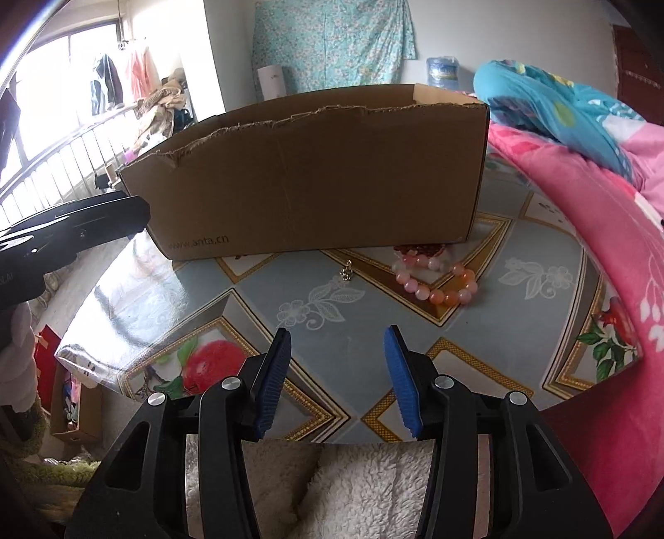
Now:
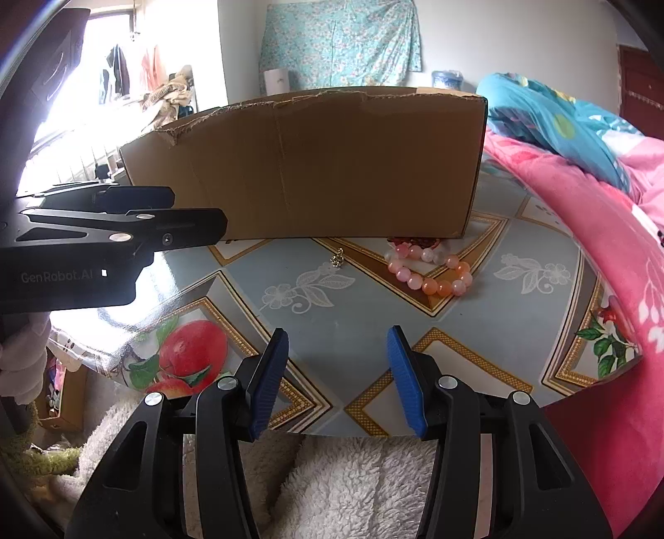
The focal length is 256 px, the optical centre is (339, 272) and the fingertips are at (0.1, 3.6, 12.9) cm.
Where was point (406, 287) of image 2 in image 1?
[414, 298]
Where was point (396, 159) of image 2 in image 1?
[399, 172]
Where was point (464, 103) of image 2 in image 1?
[465, 112]
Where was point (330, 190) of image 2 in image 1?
[335, 205]
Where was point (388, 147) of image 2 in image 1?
[390, 161]
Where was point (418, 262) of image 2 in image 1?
[425, 271]
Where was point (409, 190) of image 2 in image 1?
[413, 201]
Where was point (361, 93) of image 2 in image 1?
[360, 107]
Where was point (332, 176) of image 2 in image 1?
[336, 191]
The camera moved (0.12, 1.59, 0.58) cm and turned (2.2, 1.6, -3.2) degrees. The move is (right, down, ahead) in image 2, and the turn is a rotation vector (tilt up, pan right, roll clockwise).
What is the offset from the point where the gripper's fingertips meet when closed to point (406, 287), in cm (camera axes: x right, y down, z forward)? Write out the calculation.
In image 1: (414, 298)
Lens distortion: small
With the camera's turn undone = (414, 298) rotated by (-2.2, -1.6, 3.2) degrees = (405, 312)
Disparity in y = 312 - 287 = 25 px
Pixels from centre = 312 - 272 = 40 px
Depth = (focal length * move down - pixels from centre * move ahead) / disparity = (256 * 1.59 - 40 * 0.58) / 25 = (407.04 - 23.2) / 25 = 383.84 / 25 = 15.4 cm
Right of the camera = (x - centre x) * depth / focal length = (406 - 339) * 15.4 / 256 = 4.0 cm
Down from the camera = (y - centre y) * depth / focal length = (287 - 272) * 15.4 / 256 = 0.9 cm
Offset = (right, down, depth) - fingertips = (4.0, 0.9, 15.4) - (0.1, 3.6, 12.9) = (3.9, -2.7, 2.5) cm
Would the fingertips close on that exact spot? no
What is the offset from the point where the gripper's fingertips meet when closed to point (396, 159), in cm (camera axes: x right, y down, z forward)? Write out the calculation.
In image 1: (399, 172)
Lens distortion: too large to triangulate
Estimated depth: about 14.9 cm
Right of the camera: about 3.7 cm
Down from the camera: about -7.3 cm
Offset = (right, down, depth) - fingertips = (3.7, -7.3, 14.9) - (0.1, 3.6, 12.9) = (3.6, -10.9, 2.0) cm
Would the fingertips close on that exact spot? no
